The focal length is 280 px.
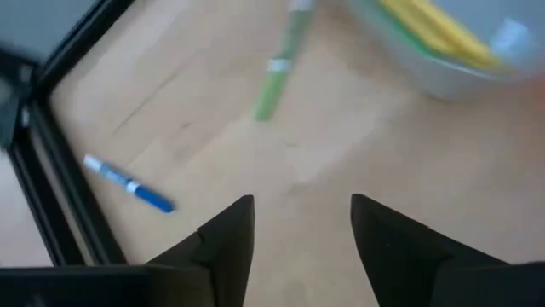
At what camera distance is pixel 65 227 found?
0.34 meters

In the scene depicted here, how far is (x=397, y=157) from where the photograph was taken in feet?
0.74

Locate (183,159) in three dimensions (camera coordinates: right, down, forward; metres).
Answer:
(-0.098, 0.003, 0.296)

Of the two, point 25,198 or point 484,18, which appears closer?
point 484,18

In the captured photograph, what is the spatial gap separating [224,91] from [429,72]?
18.6 centimetres

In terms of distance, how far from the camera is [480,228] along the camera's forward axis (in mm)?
204

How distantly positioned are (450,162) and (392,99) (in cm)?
6.7

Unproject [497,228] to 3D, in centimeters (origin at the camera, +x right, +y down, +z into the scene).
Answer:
(16.4, 5.3, 20.0)

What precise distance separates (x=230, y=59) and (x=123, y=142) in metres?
0.16

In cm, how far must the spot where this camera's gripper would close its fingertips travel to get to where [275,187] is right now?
15.1

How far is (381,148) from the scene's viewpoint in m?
0.23

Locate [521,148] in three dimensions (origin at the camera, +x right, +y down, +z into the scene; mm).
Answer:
(178, -5, 197)

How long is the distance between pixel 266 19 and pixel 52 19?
0.32m

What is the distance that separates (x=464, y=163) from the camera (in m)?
0.21

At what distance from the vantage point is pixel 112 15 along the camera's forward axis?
13.24 inches

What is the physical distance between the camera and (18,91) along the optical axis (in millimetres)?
353

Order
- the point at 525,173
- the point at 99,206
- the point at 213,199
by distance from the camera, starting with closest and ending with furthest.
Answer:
the point at 525,173 → the point at 213,199 → the point at 99,206

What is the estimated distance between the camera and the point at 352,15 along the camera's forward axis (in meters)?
0.24

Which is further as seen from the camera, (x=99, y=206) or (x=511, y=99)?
(x=99, y=206)

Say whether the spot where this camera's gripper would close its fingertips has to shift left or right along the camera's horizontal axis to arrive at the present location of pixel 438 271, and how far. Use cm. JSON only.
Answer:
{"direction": "right", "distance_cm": 2.4}

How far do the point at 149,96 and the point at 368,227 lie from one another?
300 millimetres

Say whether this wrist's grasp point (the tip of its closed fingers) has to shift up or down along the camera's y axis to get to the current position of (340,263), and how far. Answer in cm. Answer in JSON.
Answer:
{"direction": "down", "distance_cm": 7.3}

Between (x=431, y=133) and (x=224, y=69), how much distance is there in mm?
202

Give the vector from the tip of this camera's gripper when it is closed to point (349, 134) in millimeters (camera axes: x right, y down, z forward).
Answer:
(55, -38, 130)

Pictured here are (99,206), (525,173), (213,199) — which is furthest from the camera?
(99,206)

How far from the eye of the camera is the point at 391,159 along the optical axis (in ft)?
0.75
